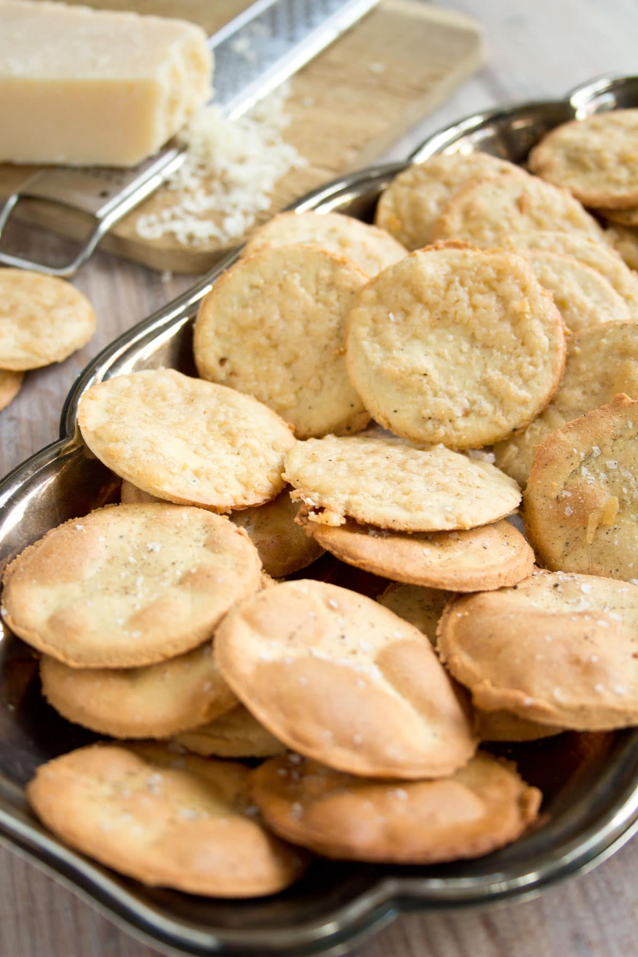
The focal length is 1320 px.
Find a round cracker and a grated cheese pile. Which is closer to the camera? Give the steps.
Round cracker: pixel (396, 812), depth ≈ 24.6 cm
Grated cheese pile: pixel (226, 174), depth ≈ 42.3 cm
Comparison: 24.6 < 42.3
Closer: round cracker
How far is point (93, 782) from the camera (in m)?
0.256
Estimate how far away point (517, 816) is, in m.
0.251
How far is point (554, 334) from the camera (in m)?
0.319
